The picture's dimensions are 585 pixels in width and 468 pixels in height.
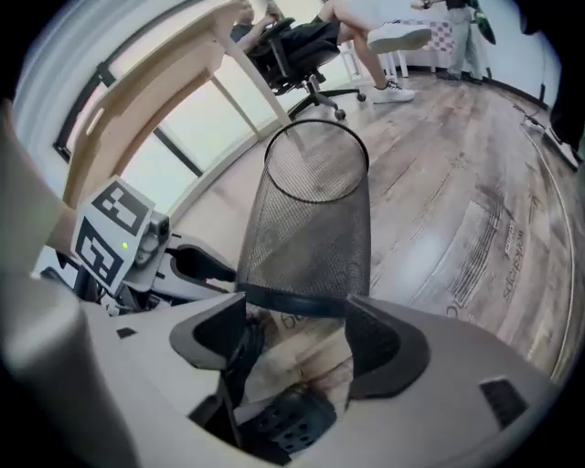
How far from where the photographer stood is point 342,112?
2.090 feet

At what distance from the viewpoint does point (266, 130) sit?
1.074 metres

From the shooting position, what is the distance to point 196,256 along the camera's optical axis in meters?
0.171

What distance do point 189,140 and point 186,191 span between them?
509 millimetres

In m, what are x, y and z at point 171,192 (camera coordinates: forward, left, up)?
(1.145, 1.321, 0.394)

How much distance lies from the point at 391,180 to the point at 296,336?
1.501 feet

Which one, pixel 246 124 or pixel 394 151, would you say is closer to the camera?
pixel 394 151

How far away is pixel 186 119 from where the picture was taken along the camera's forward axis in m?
0.863

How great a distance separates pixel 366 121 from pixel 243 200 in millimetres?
756

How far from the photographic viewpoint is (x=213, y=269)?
18.0 cm

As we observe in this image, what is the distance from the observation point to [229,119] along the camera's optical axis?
1085 mm

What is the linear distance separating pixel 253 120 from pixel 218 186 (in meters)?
0.884

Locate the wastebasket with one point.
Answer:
[315,228]

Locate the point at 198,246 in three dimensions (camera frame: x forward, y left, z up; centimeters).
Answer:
(17.5, 14.1, -2.5)

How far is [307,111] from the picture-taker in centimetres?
106.6

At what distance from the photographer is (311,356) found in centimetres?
20.9

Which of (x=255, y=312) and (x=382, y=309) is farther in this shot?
(x=255, y=312)

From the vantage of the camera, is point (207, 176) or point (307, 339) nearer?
point (307, 339)
